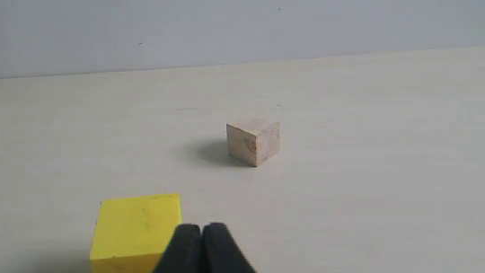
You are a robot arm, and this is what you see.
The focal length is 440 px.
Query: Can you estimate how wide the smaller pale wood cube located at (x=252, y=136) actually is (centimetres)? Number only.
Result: 5.5
